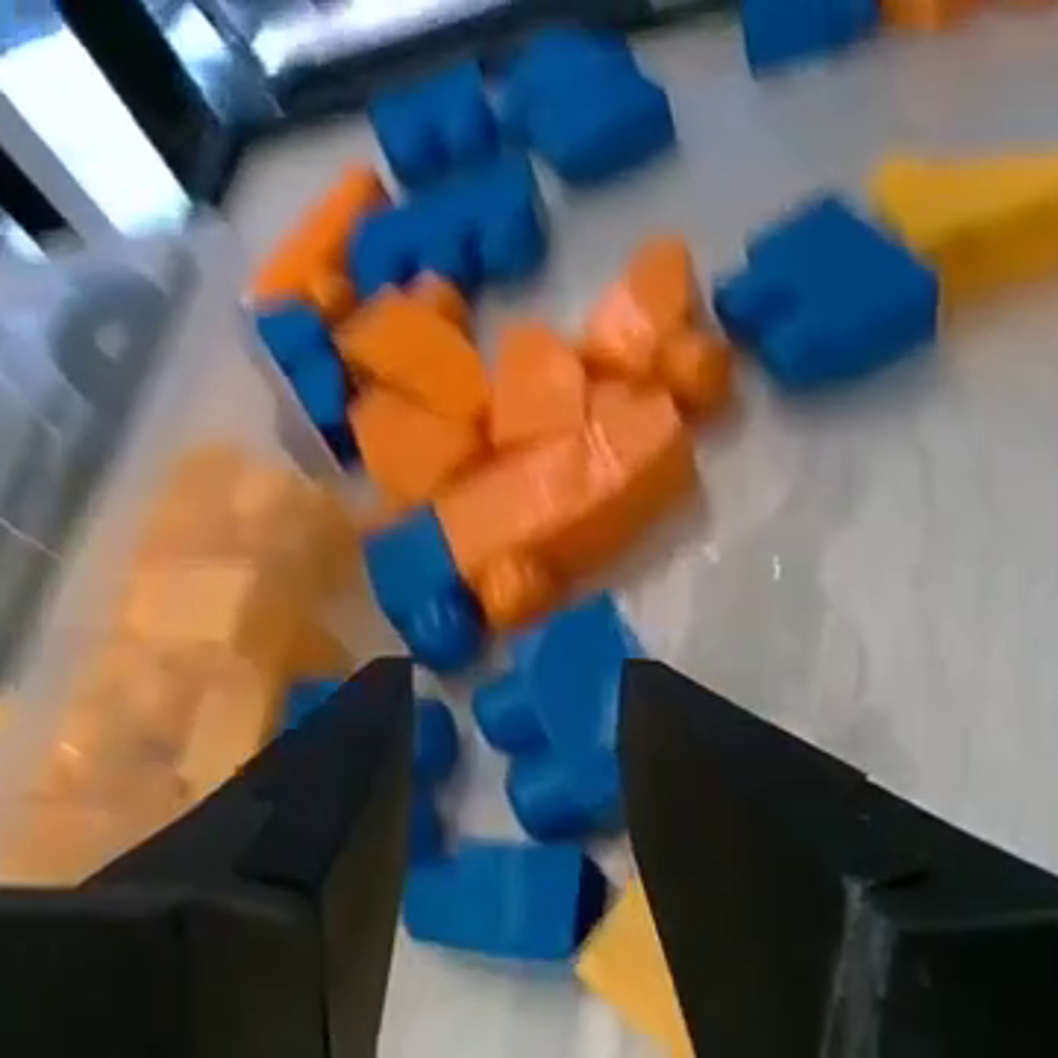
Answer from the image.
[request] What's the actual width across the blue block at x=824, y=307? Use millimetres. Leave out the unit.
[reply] 62
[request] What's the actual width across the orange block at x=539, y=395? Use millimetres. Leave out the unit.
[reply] 37
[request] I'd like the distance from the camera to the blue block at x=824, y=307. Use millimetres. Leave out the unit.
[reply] 335
